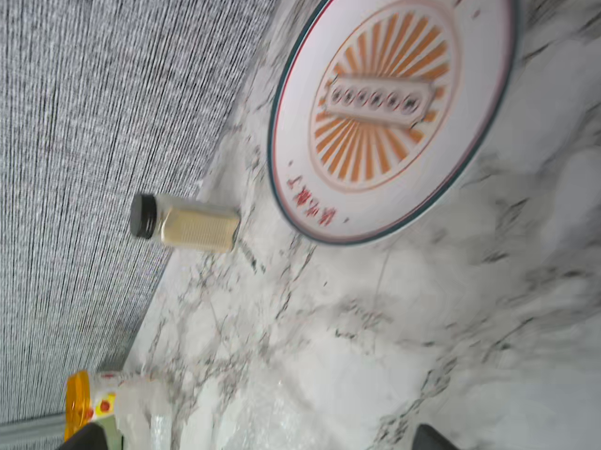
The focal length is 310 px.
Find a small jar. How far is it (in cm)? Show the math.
Pixel: (178, 221)
Edges: (178, 246), (188, 199)
Size in pixels = sqrt((188 - 178)^2 + (246 - 199)^2) = 48 px
True size: about 4.5 cm
Distance from the camera = focal length * true size / size in pixels = 310 * 4.5 / 48 = 29.1 cm
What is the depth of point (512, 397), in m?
0.147
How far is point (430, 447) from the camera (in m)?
0.089
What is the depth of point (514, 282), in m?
0.149
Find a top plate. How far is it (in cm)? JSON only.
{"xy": [394, 81], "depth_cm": 20.5}
